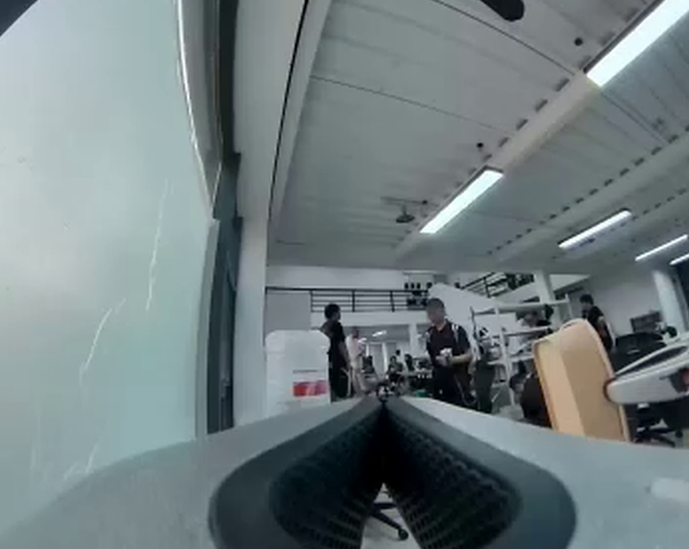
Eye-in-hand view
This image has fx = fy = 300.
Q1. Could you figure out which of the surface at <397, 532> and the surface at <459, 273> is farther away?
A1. the surface at <459, 273>

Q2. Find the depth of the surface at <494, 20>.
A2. roughly 131 centimetres

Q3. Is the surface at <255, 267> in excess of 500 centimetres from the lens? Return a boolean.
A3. false

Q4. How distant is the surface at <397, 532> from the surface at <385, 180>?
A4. roughly 313 centimetres

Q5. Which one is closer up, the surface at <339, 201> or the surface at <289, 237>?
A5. the surface at <339, 201>

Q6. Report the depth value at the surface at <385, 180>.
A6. roughly 303 centimetres

